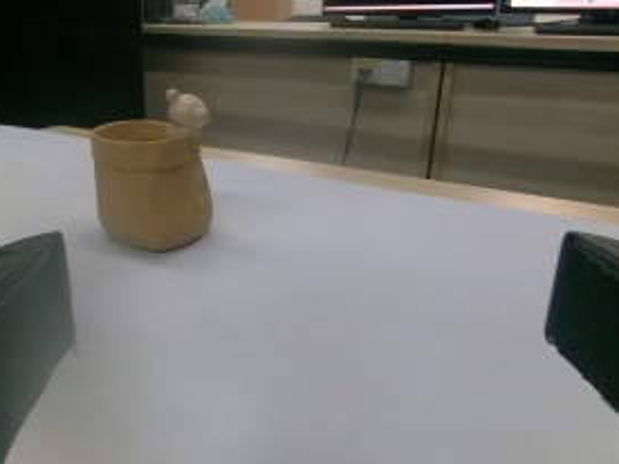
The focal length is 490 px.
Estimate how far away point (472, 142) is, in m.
1.444
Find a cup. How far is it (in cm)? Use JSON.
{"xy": [153, 196], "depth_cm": 32.5}
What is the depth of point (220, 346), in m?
0.249
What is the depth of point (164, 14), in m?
1.969
